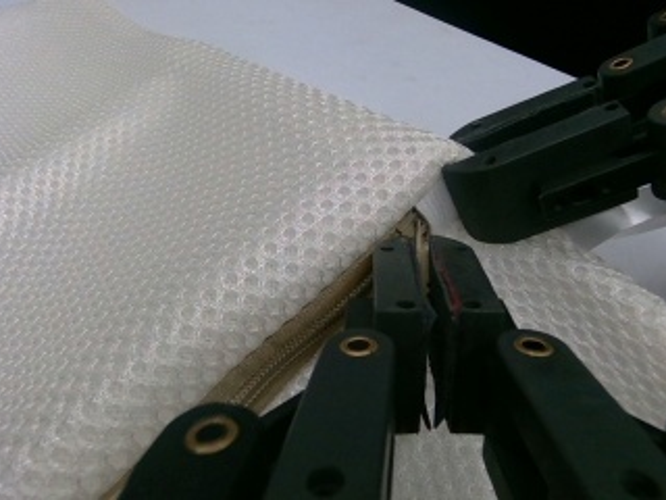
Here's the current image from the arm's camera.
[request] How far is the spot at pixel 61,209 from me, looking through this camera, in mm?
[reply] The distance between the lens and the spot at pixel 61,209 is 184 mm.
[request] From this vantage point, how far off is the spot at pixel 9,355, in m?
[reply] The z-distance from the camera to the spot at pixel 9,355 is 0.137 m.
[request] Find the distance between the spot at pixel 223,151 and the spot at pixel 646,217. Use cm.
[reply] The spot at pixel 223,151 and the spot at pixel 646,217 sit about 13.5 cm from each other.
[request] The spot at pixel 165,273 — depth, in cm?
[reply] The estimated depth of the spot at pixel 165,273 from the camera is 13.3 cm.
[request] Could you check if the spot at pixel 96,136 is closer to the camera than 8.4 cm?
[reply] Nope
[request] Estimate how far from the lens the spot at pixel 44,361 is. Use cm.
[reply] Relative to the camera, the spot at pixel 44,361 sits at a depth of 12.8 cm.
